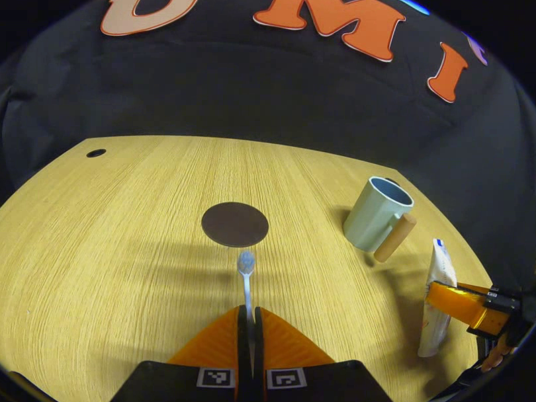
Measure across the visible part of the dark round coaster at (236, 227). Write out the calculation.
True size ≈ 9.0 cm
Edge pixels: (202, 224), (268, 224)
Size in the image = 268 - 202 = 66 px
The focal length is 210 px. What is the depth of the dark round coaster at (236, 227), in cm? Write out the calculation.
Distance from the camera = focal length × true size / size in the image = 210 × 9.0 / 66 = 28.6 cm
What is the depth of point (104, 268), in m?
0.189
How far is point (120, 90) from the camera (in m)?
0.366
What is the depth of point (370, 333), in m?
0.174
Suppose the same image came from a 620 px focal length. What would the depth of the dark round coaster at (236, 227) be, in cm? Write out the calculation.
Distance from the camera = focal length × true size / size in the image = 620 × 9.0 / 66 = 84.5 cm
